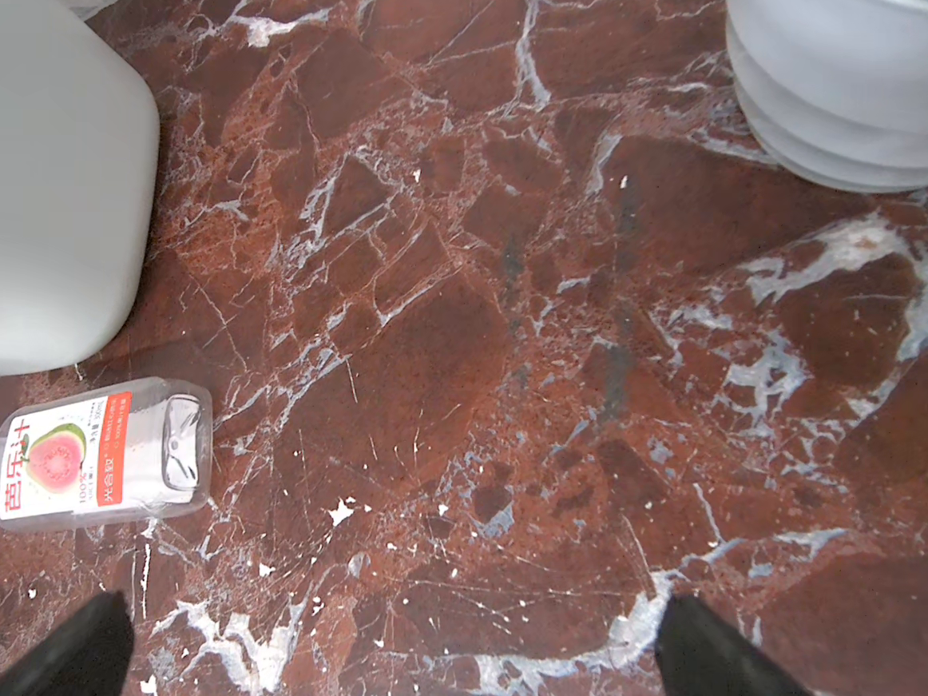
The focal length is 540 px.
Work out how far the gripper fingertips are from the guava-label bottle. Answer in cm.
Around 22.1 centimeters

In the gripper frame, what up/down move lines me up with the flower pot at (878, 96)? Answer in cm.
Up: 7.1 centimeters

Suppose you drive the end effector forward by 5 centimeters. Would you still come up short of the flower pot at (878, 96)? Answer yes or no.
Yes

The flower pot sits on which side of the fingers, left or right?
Right

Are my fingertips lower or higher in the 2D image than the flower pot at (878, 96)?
Lower

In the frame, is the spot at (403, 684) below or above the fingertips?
Below

